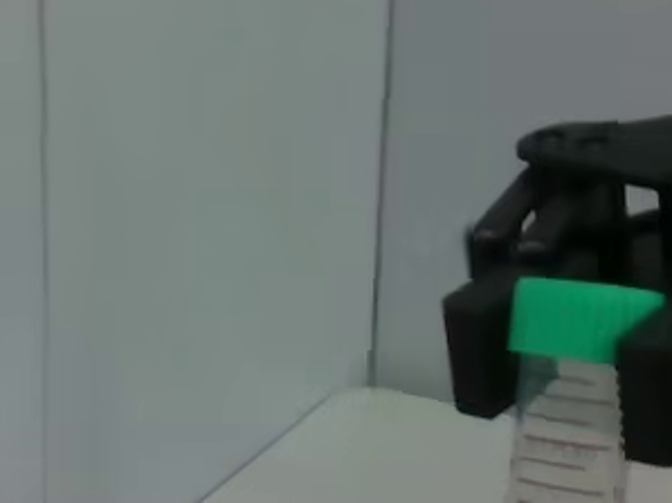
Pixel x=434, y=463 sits 80 centimetres from the camera.
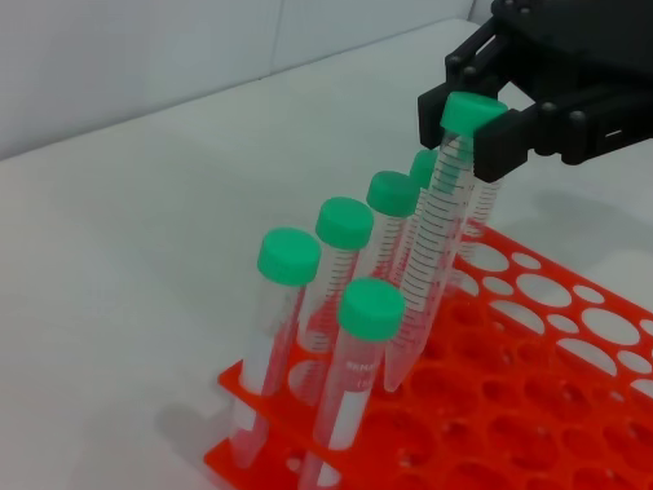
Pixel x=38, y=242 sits 42 centimetres from the camera.
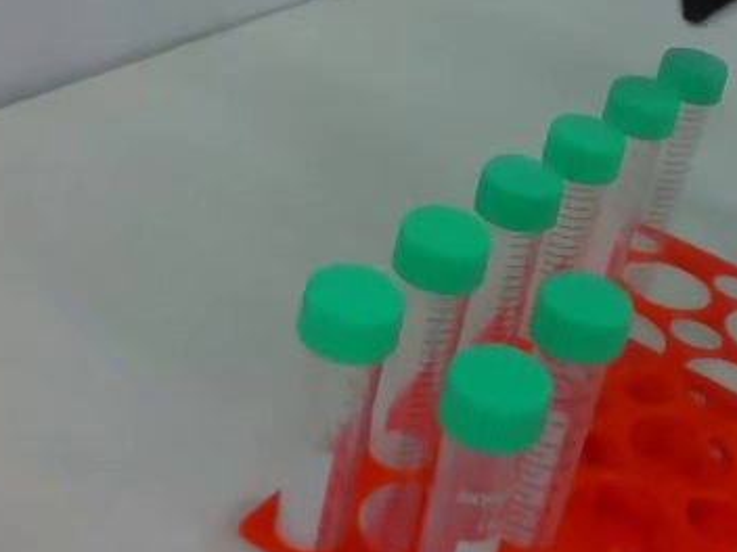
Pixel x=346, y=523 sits 28 centimetres from the camera.
